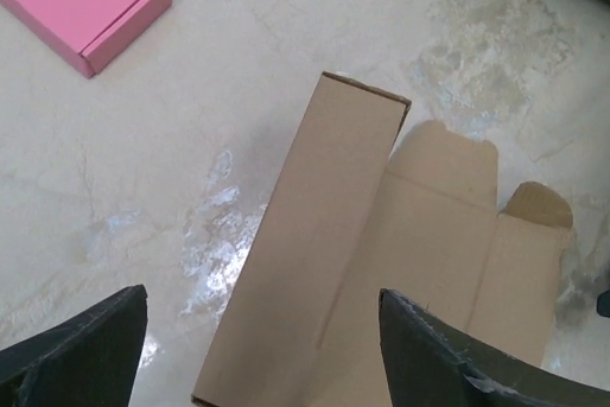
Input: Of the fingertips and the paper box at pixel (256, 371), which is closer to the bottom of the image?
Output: The paper box at pixel (256, 371) is closer to the bottom edge than the fingertips.
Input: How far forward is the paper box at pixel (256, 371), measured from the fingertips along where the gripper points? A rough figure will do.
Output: Estimated 1 centimetre.
